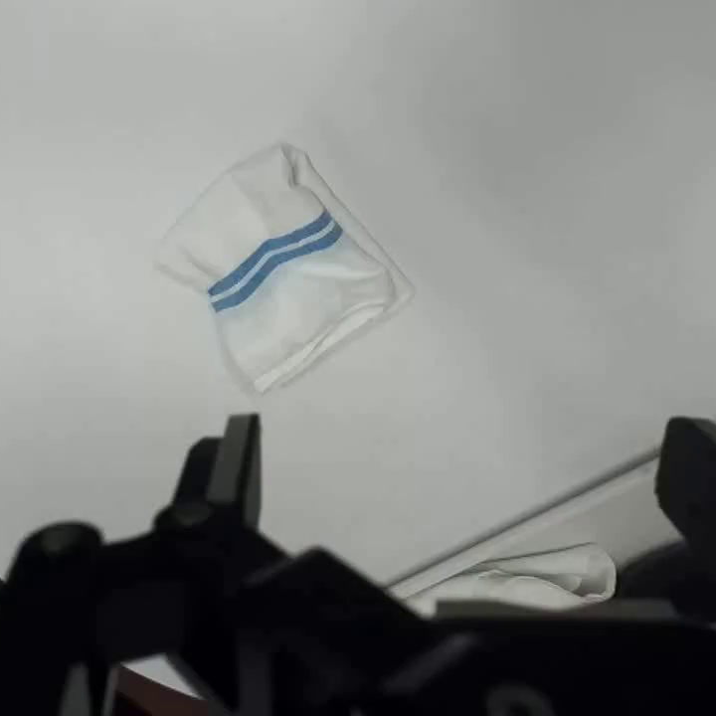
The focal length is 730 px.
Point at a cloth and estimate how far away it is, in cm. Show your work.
Position in the image: (268, 247)
Edge pixels: (217, 180), (334, 347)
Apparent span = √((334 − 217)² + (347 − 180)²) = 204 px
True span ≈ 16.9 cm
Distance from the camera = focal length × true span / apparent span = 730 × 16.9 / 204 = 60.5 cm
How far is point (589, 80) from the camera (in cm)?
50.6
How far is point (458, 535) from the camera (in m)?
0.723
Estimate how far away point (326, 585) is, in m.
0.092
